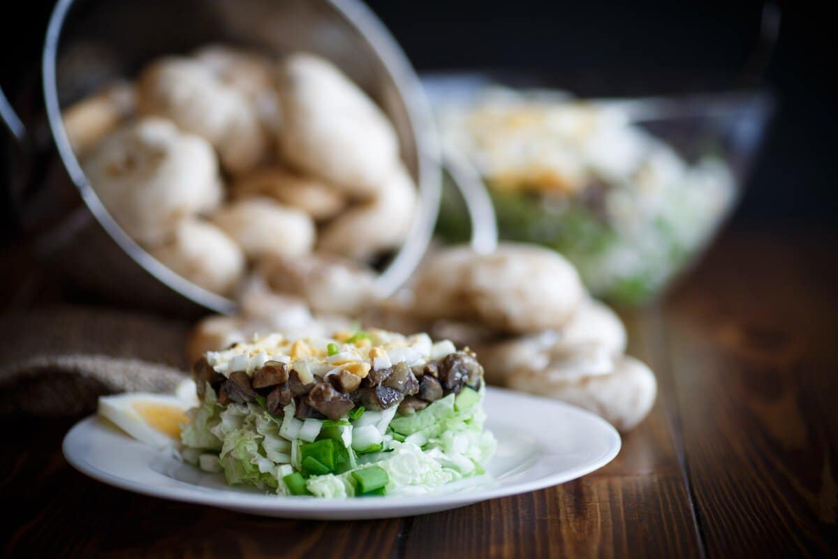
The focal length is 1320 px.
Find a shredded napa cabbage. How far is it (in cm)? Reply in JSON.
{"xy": [399, 453], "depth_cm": 42.8}
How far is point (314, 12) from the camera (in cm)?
67.6
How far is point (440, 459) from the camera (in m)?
0.437
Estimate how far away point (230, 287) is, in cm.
63.2
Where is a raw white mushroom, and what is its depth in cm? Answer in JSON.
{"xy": [501, 288], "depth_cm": 55.5}
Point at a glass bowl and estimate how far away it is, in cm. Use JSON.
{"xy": [602, 173], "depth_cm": 70.8}
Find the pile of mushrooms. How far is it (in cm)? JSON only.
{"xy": [250, 171], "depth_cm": 66.1}
